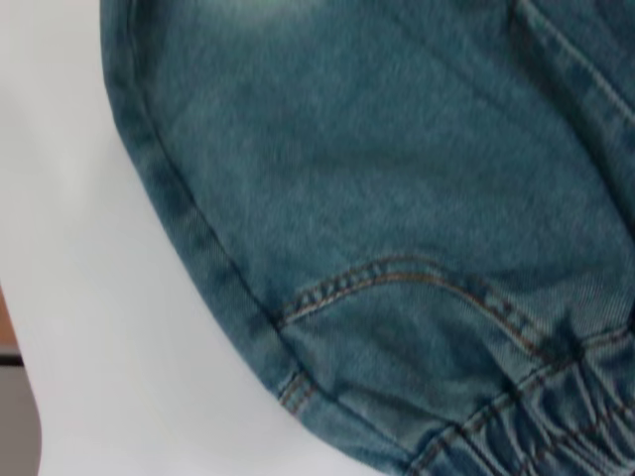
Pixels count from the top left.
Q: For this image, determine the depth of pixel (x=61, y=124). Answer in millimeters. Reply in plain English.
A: Measured from the camera, pixel (x=61, y=124) is 327 mm away.
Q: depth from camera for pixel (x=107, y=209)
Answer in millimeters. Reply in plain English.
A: Seen from the camera, pixel (x=107, y=209) lies at a depth of 308 mm.
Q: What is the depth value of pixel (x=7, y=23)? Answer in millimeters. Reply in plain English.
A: By my estimate, pixel (x=7, y=23) is 357 mm from the camera.
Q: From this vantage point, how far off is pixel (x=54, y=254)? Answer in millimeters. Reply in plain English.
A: The camera depth at pixel (x=54, y=254) is 311 mm.
